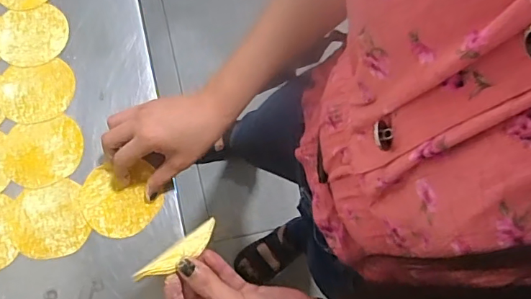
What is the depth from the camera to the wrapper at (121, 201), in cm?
48.5
